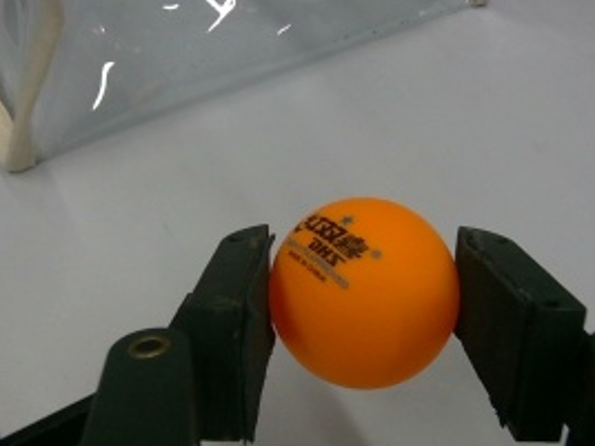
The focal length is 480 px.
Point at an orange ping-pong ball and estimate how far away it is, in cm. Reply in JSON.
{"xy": [365, 291], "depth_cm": 7.0}
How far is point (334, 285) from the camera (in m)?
0.07
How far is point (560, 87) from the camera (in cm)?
23.3
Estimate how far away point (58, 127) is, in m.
0.19
